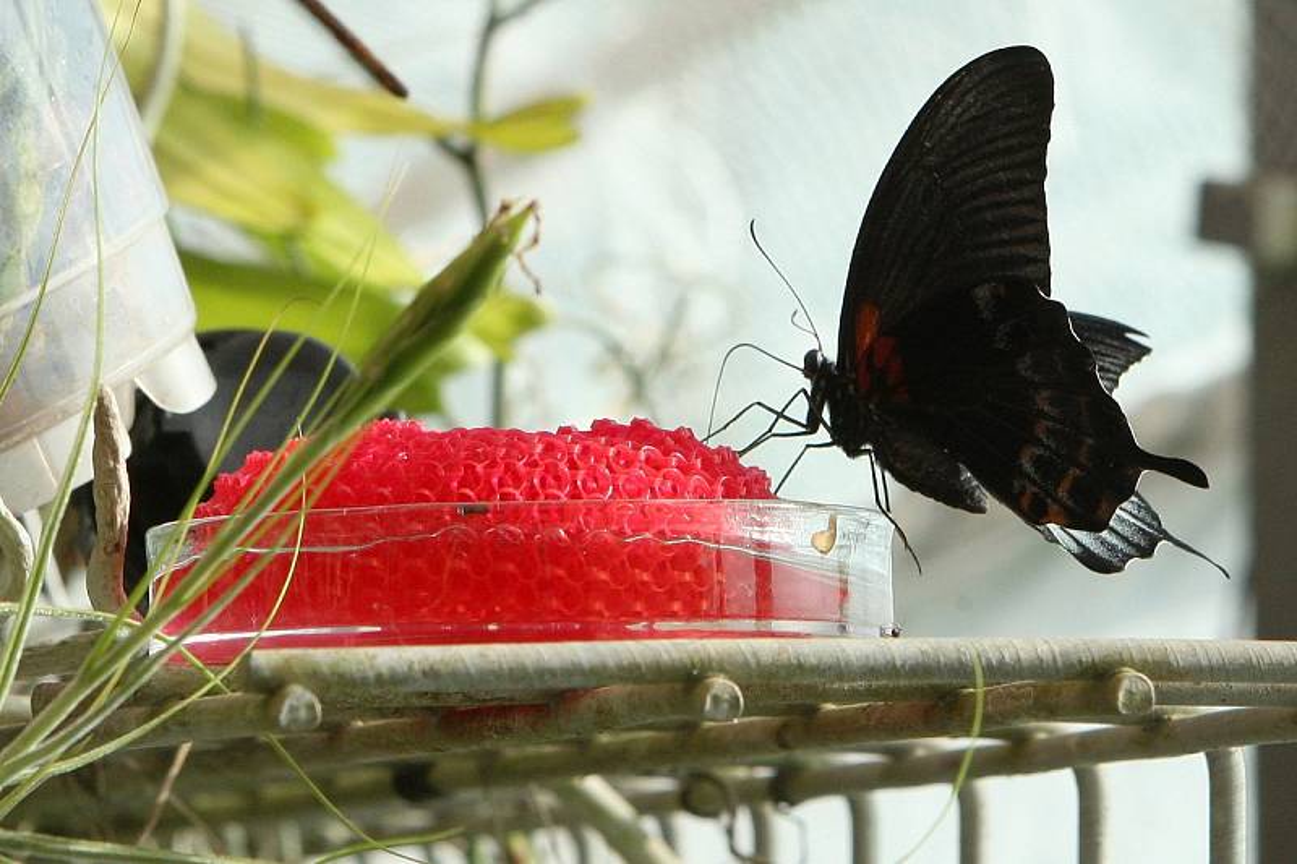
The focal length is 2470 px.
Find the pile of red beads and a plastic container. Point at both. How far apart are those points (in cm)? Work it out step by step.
Pile of red beads: at (511, 537), depth ≈ 31.0 cm
Plastic container: at (537, 571), depth ≈ 30.9 cm
Gap in the image plane ≈ 0.5 cm
Depth gap = 31.0 - 30.9 = 0.1 cm
Straight-line distance = sqrt(gap in the image plane^2 + depth gap^2) = sqrt(0.5^2 + 0.1^2) = 0.5 cm
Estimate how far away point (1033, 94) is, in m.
0.355
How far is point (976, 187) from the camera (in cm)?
36.2
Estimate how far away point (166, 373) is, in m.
0.360
